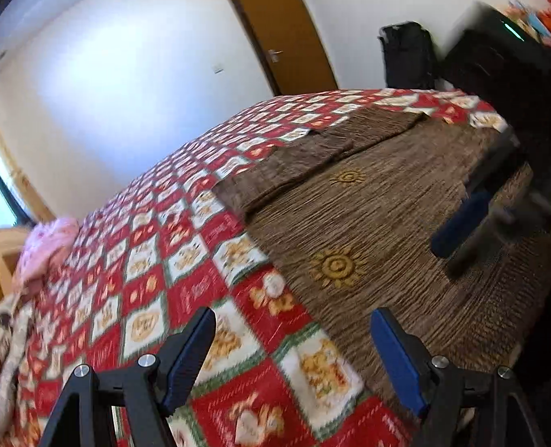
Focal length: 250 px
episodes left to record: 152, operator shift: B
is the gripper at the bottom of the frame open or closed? It's open, with its two fingers apart.
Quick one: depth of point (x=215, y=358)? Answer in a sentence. The photo places point (x=215, y=358) at a depth of 198 mm.
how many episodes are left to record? There are 152 episodes left to record.
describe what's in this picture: A brown garment with sunflower-like motifs is spread on a bed with a red and white patterned cover, with black gripper parts in the foreground and a door and black bag in the background.
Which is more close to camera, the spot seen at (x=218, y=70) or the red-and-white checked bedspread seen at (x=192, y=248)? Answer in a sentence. Weighing the spot seen at (x=218, y=70) against the red-and-white checked bedspread seen at (x=192, y=248) for camera distance, the nearer is the red-and-white checked bedspread.
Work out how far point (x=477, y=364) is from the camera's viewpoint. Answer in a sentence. Point (x=477, y=364) has a depth from the camera of 107 mm.
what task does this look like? It looks like handling a garment laid out on a bed, possibly to fold it.
